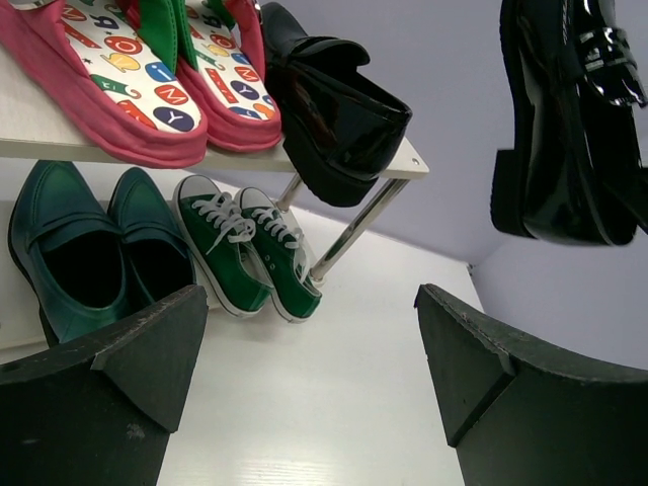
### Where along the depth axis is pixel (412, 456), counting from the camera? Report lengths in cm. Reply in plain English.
Relative to the camera, pixel (412, 456) sits at a depth of 66 centimetres.

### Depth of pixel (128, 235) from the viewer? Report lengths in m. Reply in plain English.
Measured from the camera, pixel (128, 235) is 0.48 metres away.

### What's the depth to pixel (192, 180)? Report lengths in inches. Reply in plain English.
Pixel (192, 180) sits 25 inches from the camera.

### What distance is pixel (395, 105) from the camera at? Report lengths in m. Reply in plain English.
Pixel (395, 105) lies at roughly 0.35 metres from the camera.

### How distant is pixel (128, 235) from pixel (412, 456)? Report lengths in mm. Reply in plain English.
The segment joining pixel (412, 456) and pixel (128, 235) has a length of 559 millimetres.

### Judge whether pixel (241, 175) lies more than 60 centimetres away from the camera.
Yep.

